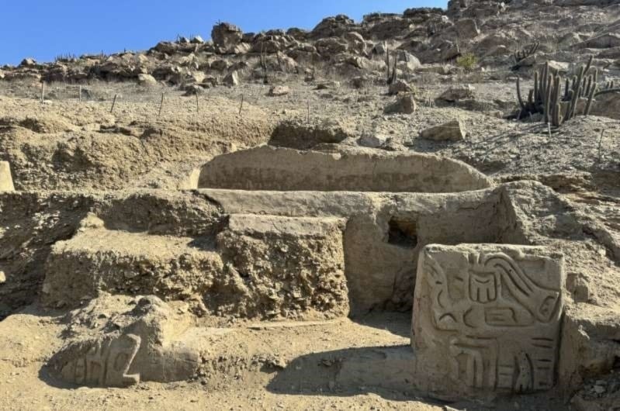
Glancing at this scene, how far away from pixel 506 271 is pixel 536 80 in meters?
9.18

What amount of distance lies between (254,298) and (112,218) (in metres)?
1.82

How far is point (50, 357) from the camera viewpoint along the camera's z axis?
4312mm

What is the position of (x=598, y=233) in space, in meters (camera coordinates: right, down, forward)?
(2.62, 0.25, 4.89)

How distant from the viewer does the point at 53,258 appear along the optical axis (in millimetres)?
4996

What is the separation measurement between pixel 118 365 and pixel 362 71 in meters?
17.3

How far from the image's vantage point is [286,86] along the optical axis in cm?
1655

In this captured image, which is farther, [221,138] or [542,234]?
[221,138]

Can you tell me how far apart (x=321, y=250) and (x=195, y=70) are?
17.0m

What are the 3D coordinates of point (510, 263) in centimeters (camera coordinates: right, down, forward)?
(147, 43, 397)

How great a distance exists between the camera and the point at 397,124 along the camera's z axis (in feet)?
37.2

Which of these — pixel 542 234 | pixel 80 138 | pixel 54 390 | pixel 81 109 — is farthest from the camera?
pixel 81 109

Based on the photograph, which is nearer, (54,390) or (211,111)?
(54,390)

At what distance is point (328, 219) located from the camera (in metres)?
5.39

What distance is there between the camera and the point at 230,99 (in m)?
14.3

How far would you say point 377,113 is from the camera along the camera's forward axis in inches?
486

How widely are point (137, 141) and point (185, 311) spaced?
15.0ft

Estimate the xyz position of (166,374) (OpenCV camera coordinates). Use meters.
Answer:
(-1.09, 1.29, 4.10)

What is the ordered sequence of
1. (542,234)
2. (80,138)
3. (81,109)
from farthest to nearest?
(81,109) → (80,138) → (542,234)

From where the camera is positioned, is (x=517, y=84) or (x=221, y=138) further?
(x=517, y=84)

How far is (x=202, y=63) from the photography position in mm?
22016

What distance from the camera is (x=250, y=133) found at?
9.95 m

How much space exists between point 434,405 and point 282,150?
4254mm
